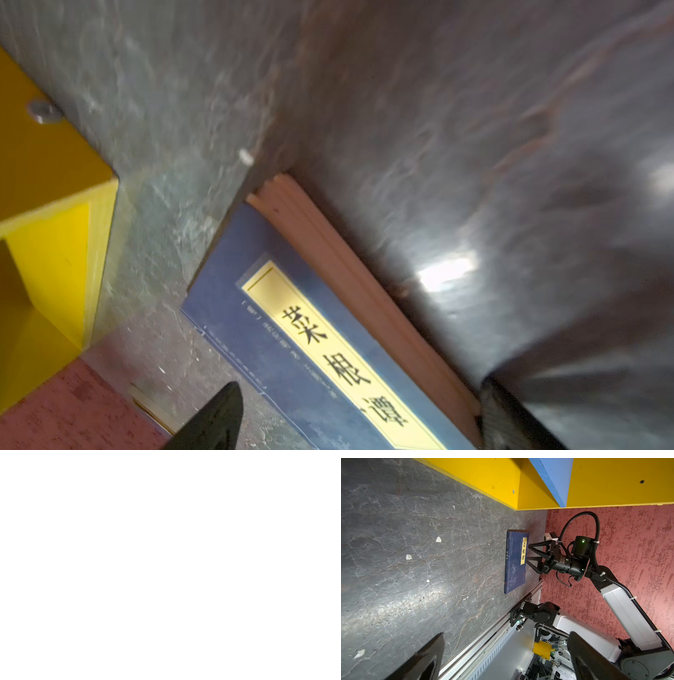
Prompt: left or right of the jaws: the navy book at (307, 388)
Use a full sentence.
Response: To center on the navy book at (307, 388), the arm must translate left.

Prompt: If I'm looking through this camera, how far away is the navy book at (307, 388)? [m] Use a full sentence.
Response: Relative to the camera, the navy book at (307, 388) sits at a depth of 0.120 m.

